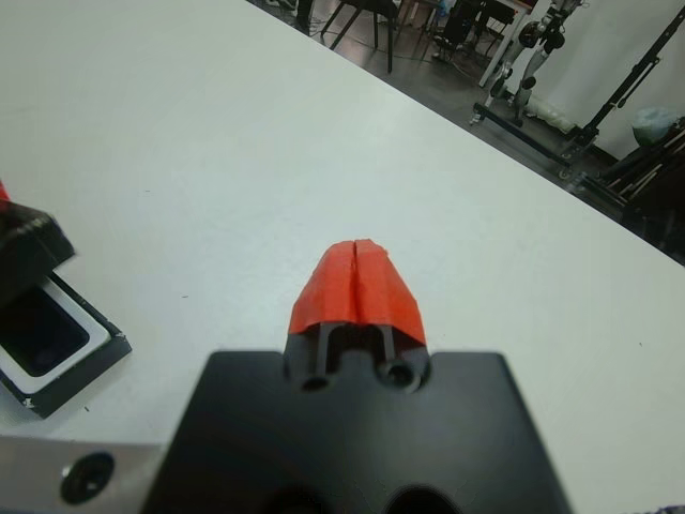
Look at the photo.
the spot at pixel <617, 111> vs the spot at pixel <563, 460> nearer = The spot at pixel <563, 460>
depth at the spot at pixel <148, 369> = 17.9 cm
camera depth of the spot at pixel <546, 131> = 272.7 cm
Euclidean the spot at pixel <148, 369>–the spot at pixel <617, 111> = 338.6 cm
